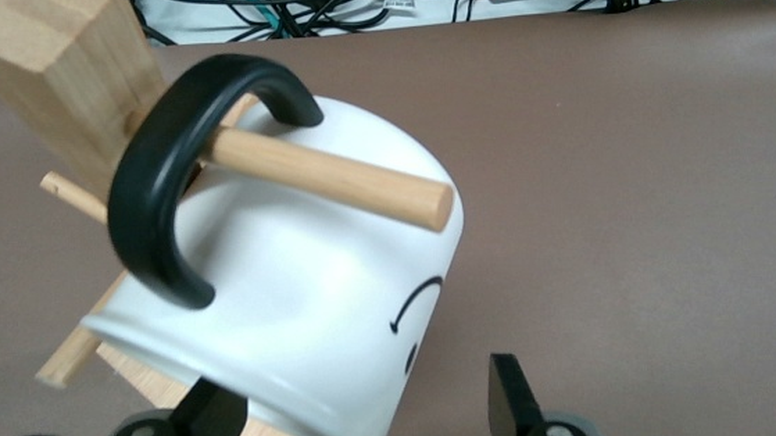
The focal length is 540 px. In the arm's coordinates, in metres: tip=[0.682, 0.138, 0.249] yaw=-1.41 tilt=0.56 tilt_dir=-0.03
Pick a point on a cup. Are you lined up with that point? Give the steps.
Cup: pixel (297, 307)
Spot straight below the gripper: (366, 391)
Gap right in the picture ≈ -0.019 m
Gap up in the picture ≈ 0.016 m
Picture right, in the arm's axes = (cos(yaw), sin(yaw)) = (cos(-1.41), sin(-1.41)) = (0.160, -0.987)
Picture up, in the arm's axes = (-sin(yaw), cos(yaw)) = (0.987, 0.160)
Move = gap right × picture right + gap up × picture up = -0.019 × (0.160, -0.987) + 0.016 × (0.987, 0.160) = (0.013, 0.021) m
Goal = tip + move = (0.682, 0.138) + (0.013, 0.021) = (0.695, 0.159) m
Length of the move = √(0.013² + 0.021²) = 0.025 m
Lined up (within 0.02 m)? 0.025 ≥ 0.02, so no
